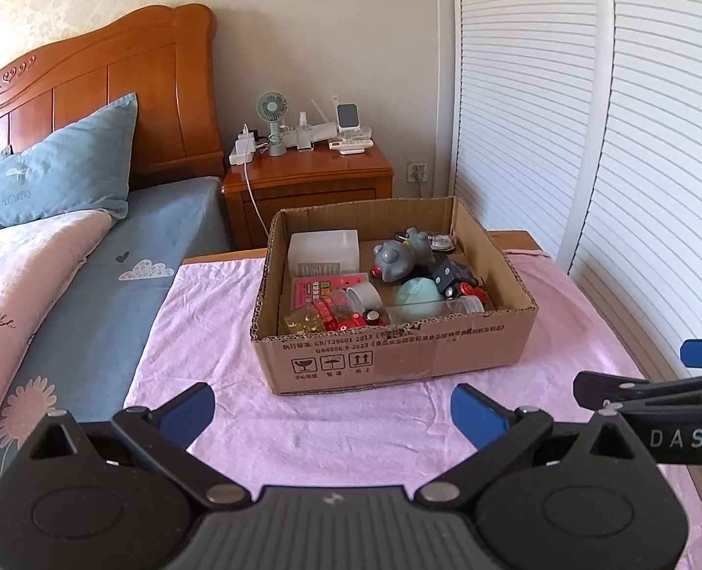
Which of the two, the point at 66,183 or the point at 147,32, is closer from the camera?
the point at 66,183

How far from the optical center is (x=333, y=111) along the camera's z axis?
46.90 inches

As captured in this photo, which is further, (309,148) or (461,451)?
(309,148)

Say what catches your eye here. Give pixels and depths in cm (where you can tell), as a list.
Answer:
- pink cloth (337, 430): 29.3 cm
- wooden nightstand (318, 177): 94.3 cm
- bed (73, 290): 60.6 cm
- red packet (324, 289)
- small fan (273, 114): 102.2 cm
- cardboard box (400, 358): 30.6 cm

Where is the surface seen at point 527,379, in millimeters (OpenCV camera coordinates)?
(176, 91, 323)

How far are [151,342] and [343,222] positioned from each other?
0.29 metres

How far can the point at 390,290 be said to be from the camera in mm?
413

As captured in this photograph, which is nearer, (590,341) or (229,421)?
(229,421)

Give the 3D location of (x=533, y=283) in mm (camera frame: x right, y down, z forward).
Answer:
(241, -4, 439)

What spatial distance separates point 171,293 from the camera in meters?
0.45

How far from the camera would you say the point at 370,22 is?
3.349ft

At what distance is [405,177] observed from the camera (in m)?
1.40

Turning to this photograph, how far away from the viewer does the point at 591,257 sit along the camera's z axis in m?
0.60

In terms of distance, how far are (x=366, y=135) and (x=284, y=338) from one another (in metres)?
1.01

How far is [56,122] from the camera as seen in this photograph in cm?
86.4

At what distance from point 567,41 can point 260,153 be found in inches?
37.32

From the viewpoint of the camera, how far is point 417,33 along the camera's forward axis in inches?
41.67

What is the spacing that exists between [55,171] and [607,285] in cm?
137.2
